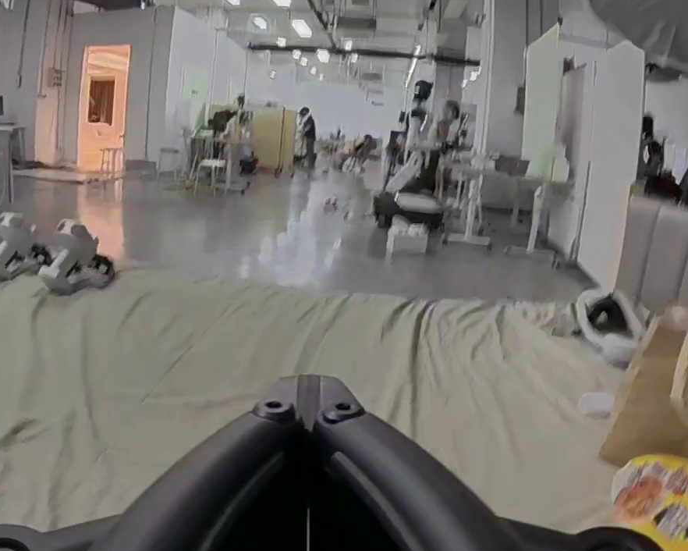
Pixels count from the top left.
**Question:** Depth estimate for the surface at (285, 190), please.
**Answer:** approx. 6.22m

**Question:** Depth of the surface at (483, 310) from the viewer?
**Answer:** approx. 1.19m

**Question:** For this image, determine the depth of the surface at (468, 243).
**Answer:** approx. 4.21m

**Question:** How much more distant than the surface at (365, 222) is the surface at (193, 30)?
**Answer:** approx. 1.81m

